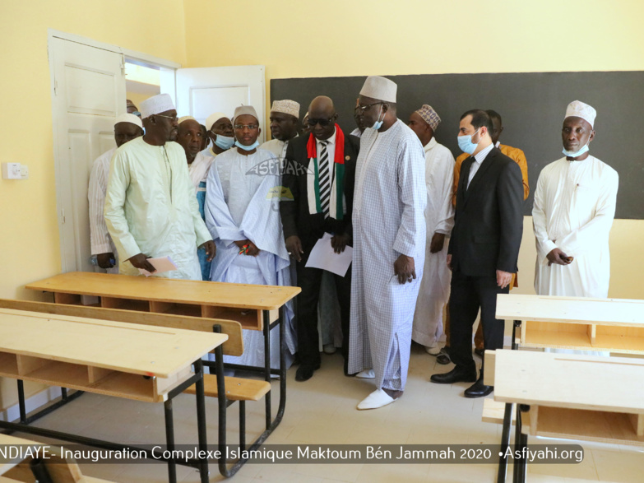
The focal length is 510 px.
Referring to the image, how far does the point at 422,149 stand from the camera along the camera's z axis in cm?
298

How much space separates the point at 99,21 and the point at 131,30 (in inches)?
13.6

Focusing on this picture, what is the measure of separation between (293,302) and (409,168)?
1390mm

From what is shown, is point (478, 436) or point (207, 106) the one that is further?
point (207, 106)

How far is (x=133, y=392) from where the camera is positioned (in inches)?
75.5

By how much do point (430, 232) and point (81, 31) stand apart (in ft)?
9.10

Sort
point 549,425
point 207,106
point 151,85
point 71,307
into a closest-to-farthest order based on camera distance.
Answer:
point 549,425 < point 71,307 < point 207,106 < point 151,85

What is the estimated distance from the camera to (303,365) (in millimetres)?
3534

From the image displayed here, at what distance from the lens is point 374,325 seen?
10.1ft

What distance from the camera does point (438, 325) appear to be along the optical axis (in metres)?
3.97

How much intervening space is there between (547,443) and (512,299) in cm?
77

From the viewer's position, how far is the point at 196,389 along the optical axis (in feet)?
6.71

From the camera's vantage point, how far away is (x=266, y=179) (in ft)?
11.4

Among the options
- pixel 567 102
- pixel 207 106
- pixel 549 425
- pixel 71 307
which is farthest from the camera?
pixel 207 106

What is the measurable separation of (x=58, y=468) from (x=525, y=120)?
12.6ft

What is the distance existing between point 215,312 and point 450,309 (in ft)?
5.01

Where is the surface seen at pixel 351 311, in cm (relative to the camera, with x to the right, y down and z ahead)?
(19, 44, 320)

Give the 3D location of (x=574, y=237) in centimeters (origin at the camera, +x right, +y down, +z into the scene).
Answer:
(149, -2, 294)

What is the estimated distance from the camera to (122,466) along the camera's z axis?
2.48 metres

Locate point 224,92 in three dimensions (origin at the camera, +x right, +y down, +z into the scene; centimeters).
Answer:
(-86, -132, 457)

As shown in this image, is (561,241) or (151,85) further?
(151,85)

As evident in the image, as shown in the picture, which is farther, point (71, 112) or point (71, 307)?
point (71, 112)

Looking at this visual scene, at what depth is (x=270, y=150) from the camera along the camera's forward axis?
3653mm
